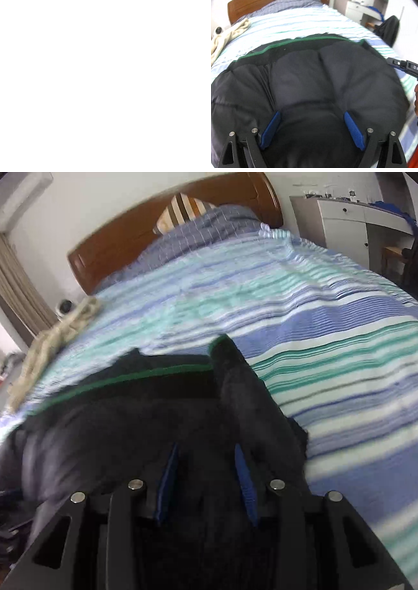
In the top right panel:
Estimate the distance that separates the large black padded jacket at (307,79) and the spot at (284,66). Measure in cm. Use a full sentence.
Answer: As the crow flies, the large black padded jacket at (307,79) to the spot at (284,66) is 5 cm.
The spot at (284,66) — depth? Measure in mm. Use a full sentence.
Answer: The camera is separated from the spot at (284,66) by 136 mm.
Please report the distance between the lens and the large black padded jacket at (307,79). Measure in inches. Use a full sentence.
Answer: Measured from the camera, the large black padded jacket at (307,79) is 5 in away.
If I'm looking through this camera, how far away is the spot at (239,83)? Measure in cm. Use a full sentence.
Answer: The camera is separated from the spot at (239,83) by 11 cm.
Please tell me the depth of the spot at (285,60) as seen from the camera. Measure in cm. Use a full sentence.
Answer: Relative to the camera, the spot at (285,60) sits at a depth of 14 cm.
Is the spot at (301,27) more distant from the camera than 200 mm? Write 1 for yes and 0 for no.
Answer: 1
